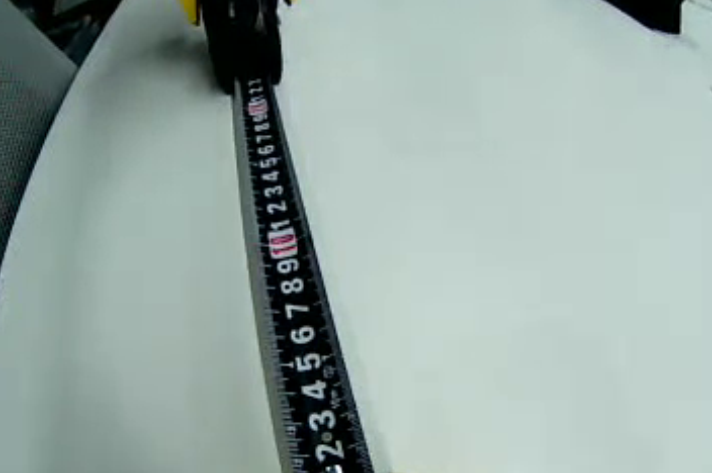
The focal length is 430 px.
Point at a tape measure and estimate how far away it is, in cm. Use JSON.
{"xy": [328, 463], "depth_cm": 12.1}
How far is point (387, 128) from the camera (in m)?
0.216
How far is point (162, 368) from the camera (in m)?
0.151
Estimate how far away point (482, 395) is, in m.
0.138
